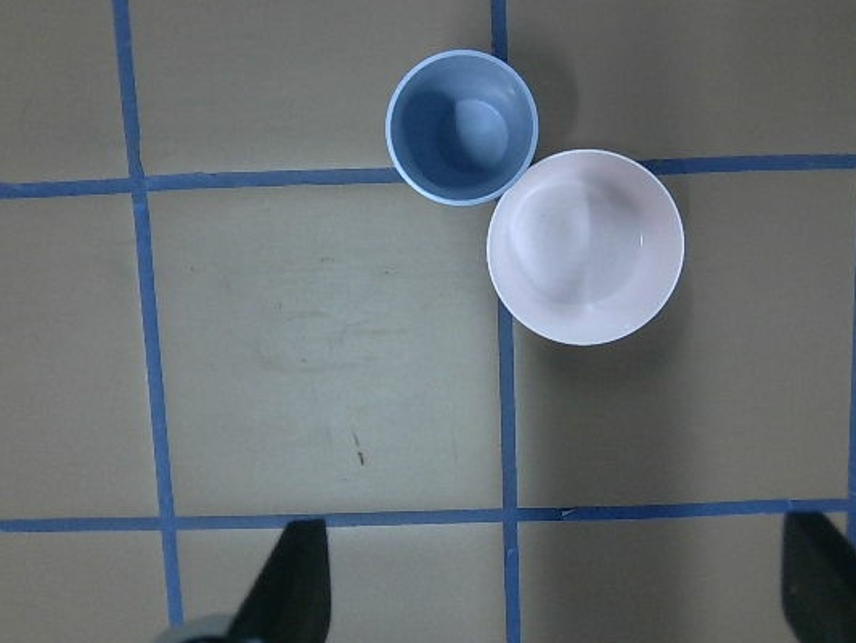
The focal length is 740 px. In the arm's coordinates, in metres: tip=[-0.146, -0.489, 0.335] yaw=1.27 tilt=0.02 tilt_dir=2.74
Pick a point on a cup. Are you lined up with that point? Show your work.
Cup: pixel (461, 121)
Where the gripper would land: (515, 315)
Error right in the image ≈ -0.032 m
Error up in the image ≈ 0.121 m
Image right, in the arm's axes = (cos(yaw), sin(yaw)) = (cos(1.27), sin(1.27)) = (0.296, 0.955)
Image up, in the arm's axes = (-sin(yaw), cos(yaw)) = (-0.955, 0.296)
Move = error right × image right + error up × image up = -0.032 × (0.296, 0.955) + 0.121 × (-0.955, 0.296) = (-0.125, 0.005) m
Target = tip + move = (-0.146, -0.489) + (-0.125, 0.005) = (-0.271, -0.484) m
Distance to move = √((-0.125)² + 0.005²) = 0.125 m
Lined up (within 0.02 m)? 0.125 ≥ 0.02, so no
